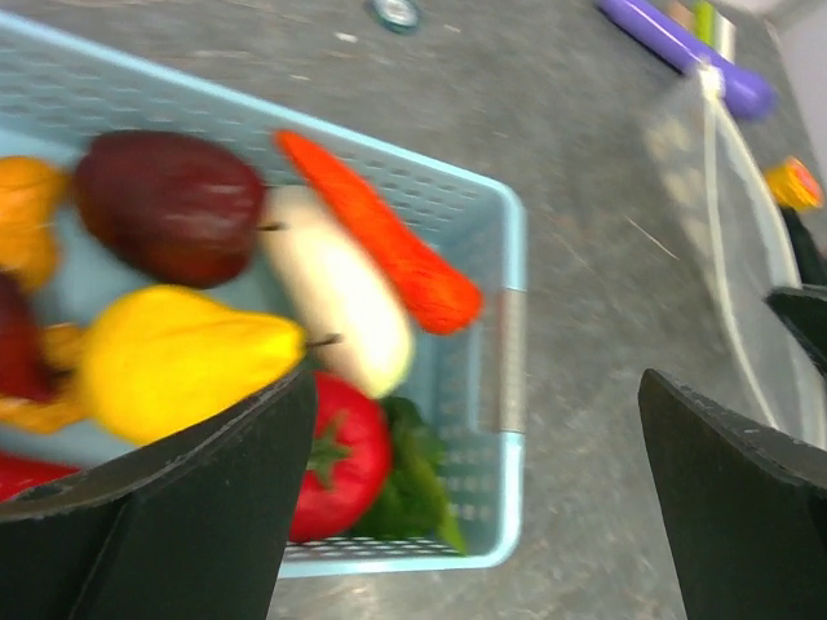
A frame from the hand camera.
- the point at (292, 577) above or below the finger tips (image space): Below
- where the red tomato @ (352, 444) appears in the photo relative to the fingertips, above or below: Below
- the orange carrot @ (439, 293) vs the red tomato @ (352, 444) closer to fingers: The red tomato
